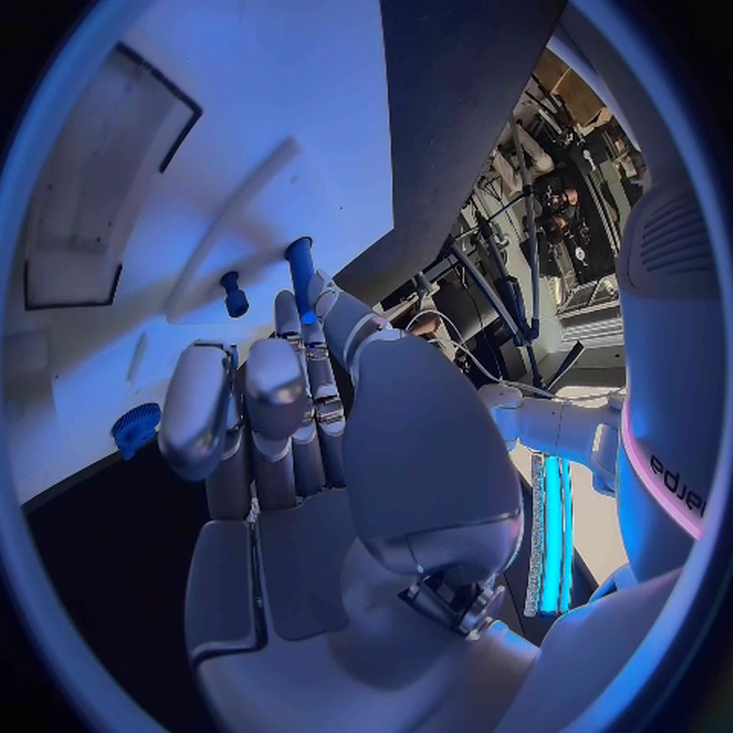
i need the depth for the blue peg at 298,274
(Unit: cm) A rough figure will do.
12 cm.
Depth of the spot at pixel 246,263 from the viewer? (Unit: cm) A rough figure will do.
11 cm.
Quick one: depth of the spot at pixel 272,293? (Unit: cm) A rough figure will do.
17 cm.
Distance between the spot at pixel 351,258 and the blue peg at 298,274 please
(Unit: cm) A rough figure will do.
12 cm.
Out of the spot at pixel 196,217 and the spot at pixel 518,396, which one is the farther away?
The spot at pixel 518,396.
